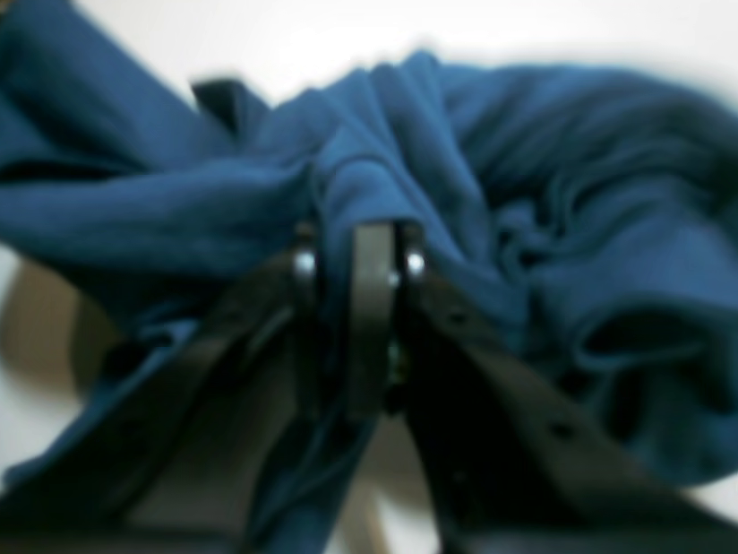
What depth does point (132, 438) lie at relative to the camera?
0.058 metres

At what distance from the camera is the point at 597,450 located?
0.062 m

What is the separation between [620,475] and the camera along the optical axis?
0.191 ft

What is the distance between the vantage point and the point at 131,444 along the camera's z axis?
2.27 inches

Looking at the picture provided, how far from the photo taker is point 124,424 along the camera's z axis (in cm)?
6.0
